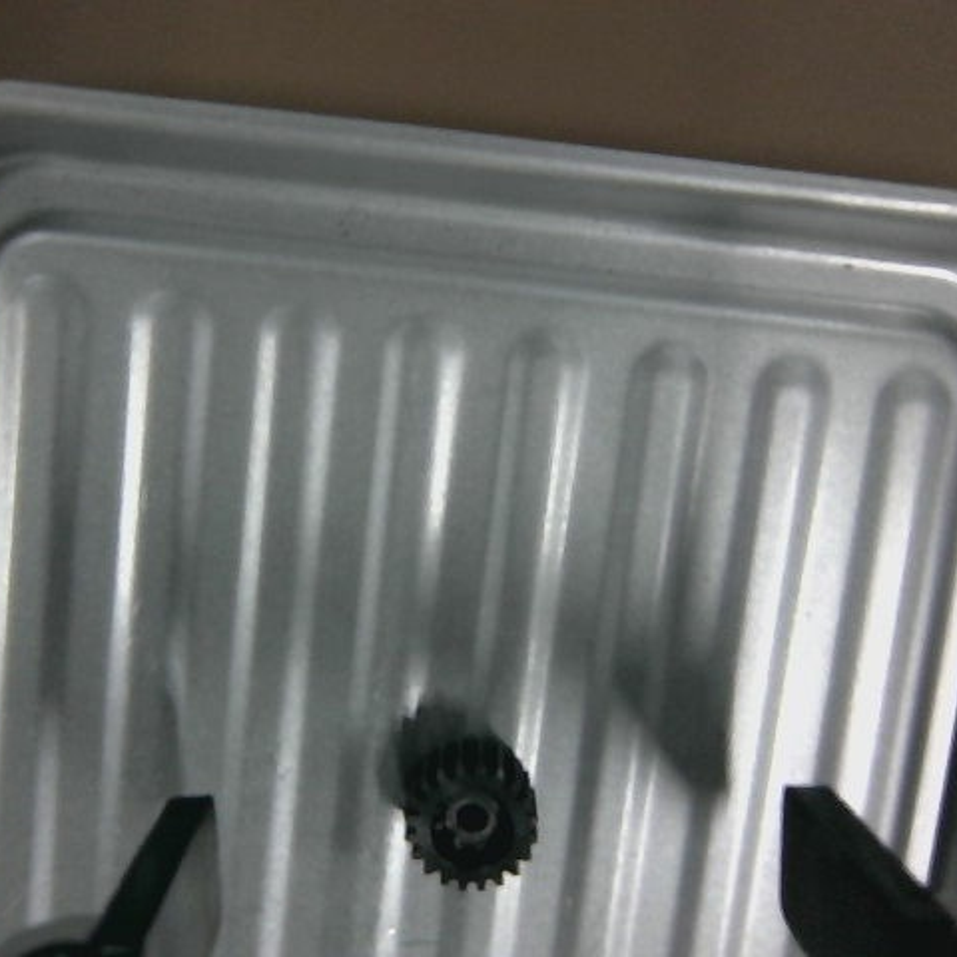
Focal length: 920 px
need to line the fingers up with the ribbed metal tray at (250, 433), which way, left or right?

left

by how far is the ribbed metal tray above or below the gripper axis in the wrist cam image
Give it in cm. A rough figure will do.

7 up

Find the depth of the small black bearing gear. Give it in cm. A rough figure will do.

15

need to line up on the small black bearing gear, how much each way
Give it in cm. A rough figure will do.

1 left, 1 up

